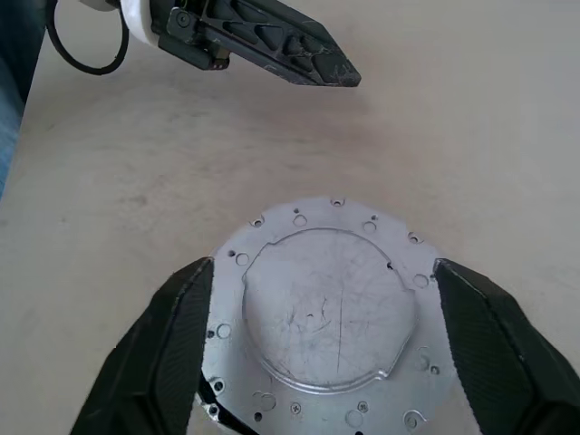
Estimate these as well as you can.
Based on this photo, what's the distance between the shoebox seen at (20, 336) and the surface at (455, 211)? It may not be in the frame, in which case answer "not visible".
not visible
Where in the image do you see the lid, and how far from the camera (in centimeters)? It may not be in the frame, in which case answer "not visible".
(328, 317), 11 centimetres
